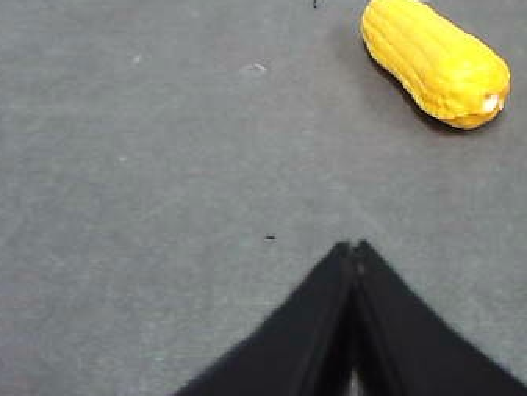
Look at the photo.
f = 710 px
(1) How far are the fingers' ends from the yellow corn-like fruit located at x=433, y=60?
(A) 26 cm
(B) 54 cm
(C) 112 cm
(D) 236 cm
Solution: A
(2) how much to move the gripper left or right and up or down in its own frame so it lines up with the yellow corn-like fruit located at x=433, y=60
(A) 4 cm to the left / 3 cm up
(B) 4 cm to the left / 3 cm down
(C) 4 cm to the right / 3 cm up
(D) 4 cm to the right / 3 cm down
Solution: D
